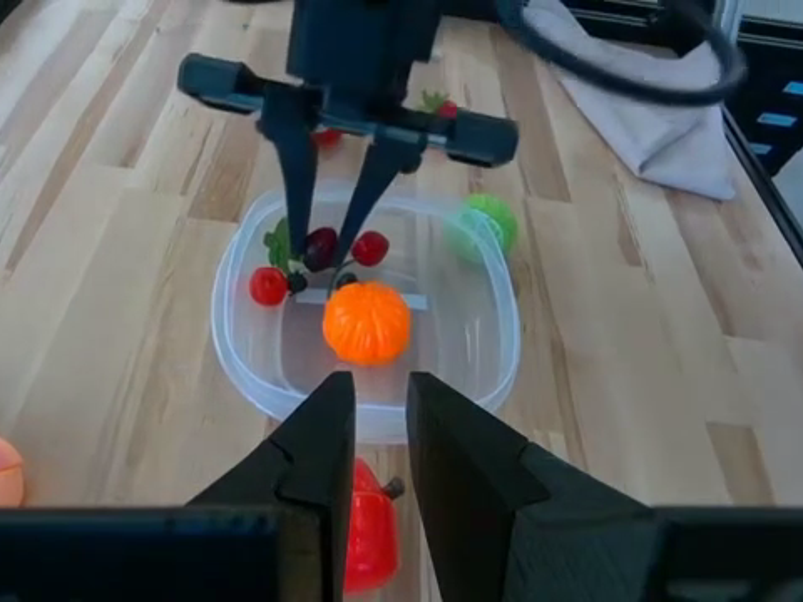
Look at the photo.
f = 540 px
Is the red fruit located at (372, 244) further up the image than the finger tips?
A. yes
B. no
A
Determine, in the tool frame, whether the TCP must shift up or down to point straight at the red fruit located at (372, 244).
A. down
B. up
A
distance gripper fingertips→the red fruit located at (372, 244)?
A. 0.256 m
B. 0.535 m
A
